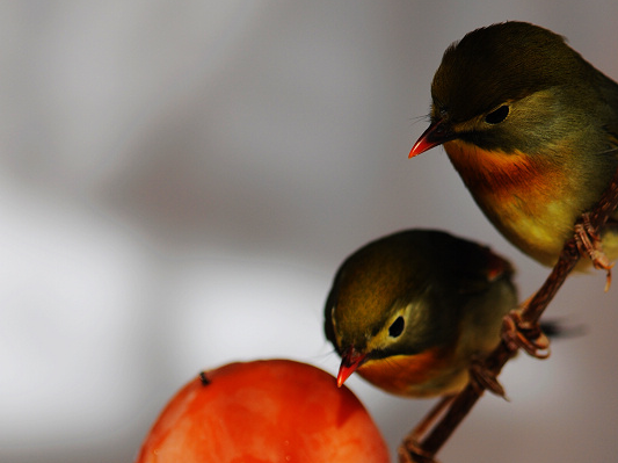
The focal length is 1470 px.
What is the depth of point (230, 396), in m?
0.260
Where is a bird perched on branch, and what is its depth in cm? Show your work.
Position in the image: (420, 311)
Edge pixels: (329, 340), (511, 281)
Size in the image = √((511 - 329)² + (340 - 281)²) = 191 px
True size ≈ 3.7 cm
Distance from the camera = focal length · true size / size in the image = 1470 · 3.7 / 191 = 28.5 cm
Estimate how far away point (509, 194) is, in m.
0.263
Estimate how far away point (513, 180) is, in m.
0.262
